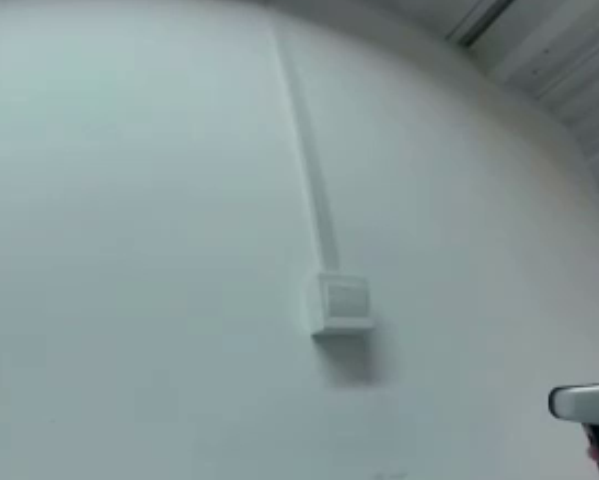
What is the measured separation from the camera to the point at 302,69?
2.533 feet

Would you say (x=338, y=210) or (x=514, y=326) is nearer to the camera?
(x=338, y=210)

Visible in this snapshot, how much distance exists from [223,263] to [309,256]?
0.136 m

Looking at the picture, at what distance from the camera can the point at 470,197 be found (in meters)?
0.831

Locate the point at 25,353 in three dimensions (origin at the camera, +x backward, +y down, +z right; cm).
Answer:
(-29.1, 10.9, -31.4)

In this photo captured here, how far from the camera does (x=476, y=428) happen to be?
512 millimetres

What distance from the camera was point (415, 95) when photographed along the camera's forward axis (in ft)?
3.145

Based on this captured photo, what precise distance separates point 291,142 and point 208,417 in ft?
1.609

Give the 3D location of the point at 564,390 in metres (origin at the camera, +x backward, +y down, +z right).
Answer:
(-0.197, 0.095, 0.201)

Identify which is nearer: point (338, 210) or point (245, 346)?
point (245, 346)

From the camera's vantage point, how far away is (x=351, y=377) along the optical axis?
1.473 feet

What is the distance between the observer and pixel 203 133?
1.827ft

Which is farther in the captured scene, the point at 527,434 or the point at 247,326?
the point at 527,434

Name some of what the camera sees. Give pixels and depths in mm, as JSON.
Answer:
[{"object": "thin conduit", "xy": [305, 144], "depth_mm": 640}]

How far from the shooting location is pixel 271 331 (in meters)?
0.432

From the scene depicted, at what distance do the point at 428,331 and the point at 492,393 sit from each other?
0.671 feet

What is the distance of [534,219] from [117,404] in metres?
1.189

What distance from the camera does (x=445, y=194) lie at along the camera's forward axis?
77.8 centimetres
